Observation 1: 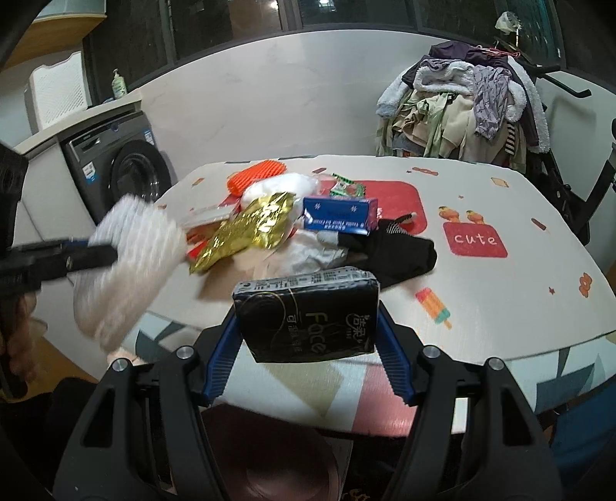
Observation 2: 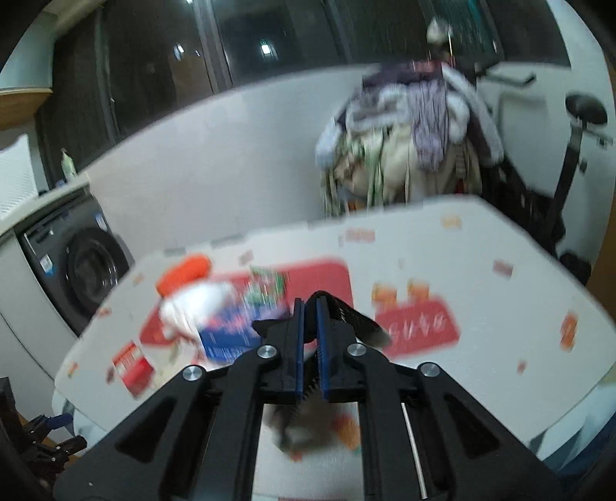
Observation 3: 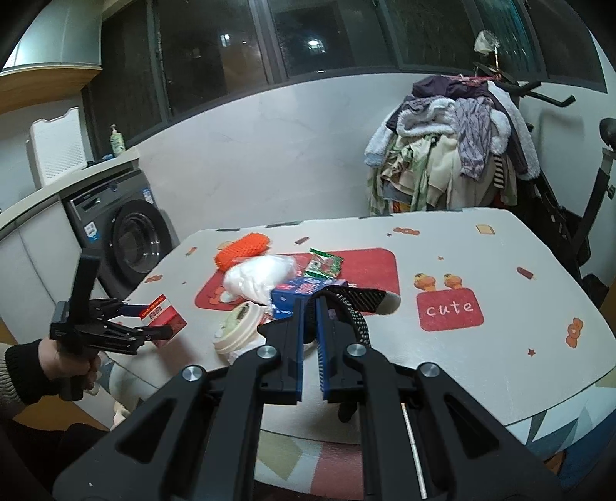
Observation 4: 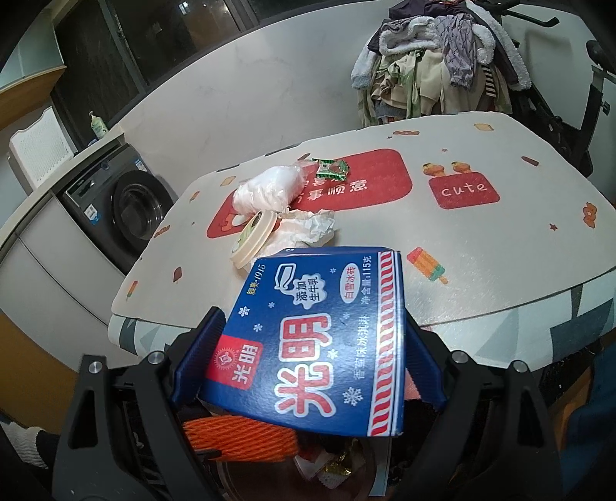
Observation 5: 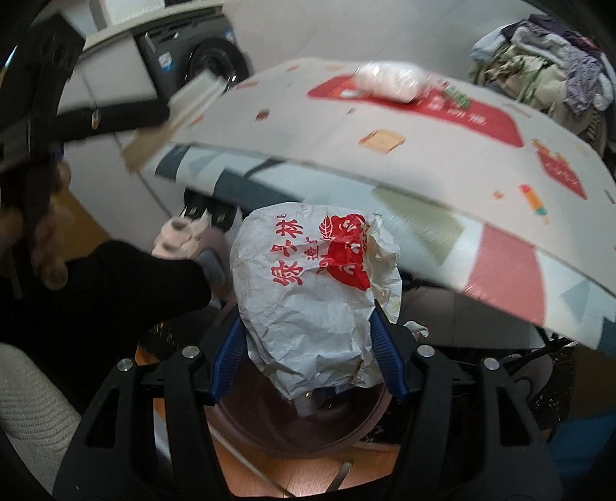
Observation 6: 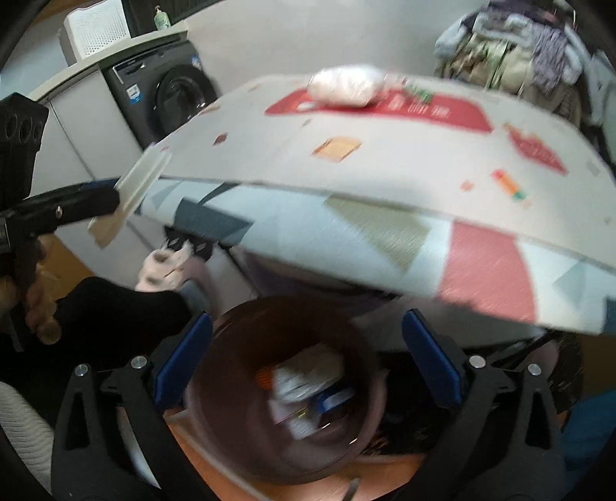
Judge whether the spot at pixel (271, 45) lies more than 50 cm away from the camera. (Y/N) Y
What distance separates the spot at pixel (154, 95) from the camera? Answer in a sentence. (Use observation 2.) From where the picture was taken, the spot at pixel (154, 95) is about 94 cm away.
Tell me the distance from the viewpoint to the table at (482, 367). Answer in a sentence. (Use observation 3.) The range from the camera to the table at (482, 367) is 19 cm.
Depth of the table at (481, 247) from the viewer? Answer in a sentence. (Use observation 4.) Looking through the camera, the table at (481, 247) is about 20 cm away.
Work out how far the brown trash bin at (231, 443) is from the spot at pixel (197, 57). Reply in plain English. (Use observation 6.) Straight-line distance, the brown trash bin at (231, 443) to the spot at pixel (197, 57): 161 cm.
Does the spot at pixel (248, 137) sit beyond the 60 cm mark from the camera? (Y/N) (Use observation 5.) N
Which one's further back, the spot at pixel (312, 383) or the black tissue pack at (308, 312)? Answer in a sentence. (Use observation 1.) Of the spot at pixel (312, 383) and the black tissue pack at (308, 312), the one farther from the camera is the spot at pixel (312, 383).
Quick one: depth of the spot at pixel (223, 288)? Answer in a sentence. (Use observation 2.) From where the picture was taken, the spot at pixel (223, 288) is about 32 cm away.
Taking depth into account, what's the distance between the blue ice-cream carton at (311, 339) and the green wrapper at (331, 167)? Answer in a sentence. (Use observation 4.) The Euclidean distance from the blue ice-cream carton at (311, 339) to the green wrapper at (331, 167) measures 34 cm.
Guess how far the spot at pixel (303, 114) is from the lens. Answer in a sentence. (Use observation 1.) The estimated depth of the spot at pixel (303, 114) from the camera is 108 cm.
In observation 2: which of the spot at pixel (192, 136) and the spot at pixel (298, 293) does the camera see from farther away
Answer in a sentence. Of the pair the spot at pixel (192, 136) and the spot at pixel (298, 293), the one farther out is the spot at pixel (192, 136).
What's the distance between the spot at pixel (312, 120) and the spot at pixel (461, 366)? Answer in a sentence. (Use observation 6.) The straight-line distance between the spot at pixel (312, 120) and the spot at pixel (461, 366) is 33 cm.
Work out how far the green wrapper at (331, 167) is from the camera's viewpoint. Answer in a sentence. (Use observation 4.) Seen from the camera, the green wrapper at (331, 167) lies at a depth of 38 cm.
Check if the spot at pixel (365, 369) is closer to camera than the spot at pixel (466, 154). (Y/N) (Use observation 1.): Y
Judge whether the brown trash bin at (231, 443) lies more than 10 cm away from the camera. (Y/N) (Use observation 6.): Y
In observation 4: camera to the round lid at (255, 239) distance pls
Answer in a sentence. The range from the camera to the round lid at (255, 239) is 27 cm.
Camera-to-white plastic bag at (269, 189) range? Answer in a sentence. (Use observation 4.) The depth of the white plastic bag at (269, 189) is 34 cm.
